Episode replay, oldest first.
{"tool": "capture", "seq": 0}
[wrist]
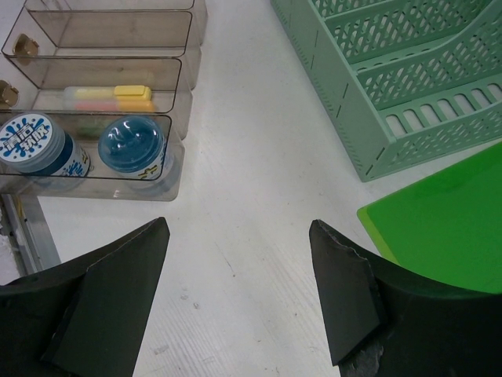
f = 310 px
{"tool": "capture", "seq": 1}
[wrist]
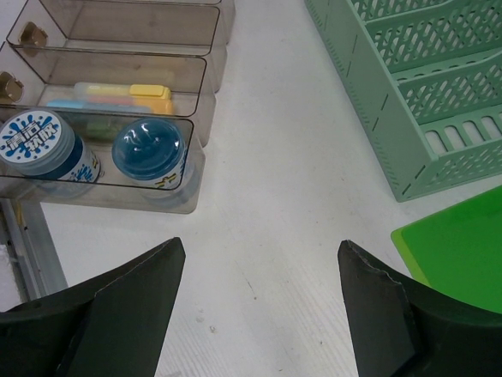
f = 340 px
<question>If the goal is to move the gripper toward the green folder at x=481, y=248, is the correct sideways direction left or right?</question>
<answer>right</answer>
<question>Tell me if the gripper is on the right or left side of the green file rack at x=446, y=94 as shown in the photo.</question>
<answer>left</answer>
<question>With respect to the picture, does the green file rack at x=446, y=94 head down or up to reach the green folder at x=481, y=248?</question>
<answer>down</answer>
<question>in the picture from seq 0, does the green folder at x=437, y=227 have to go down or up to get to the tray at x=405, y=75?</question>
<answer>up</answer>
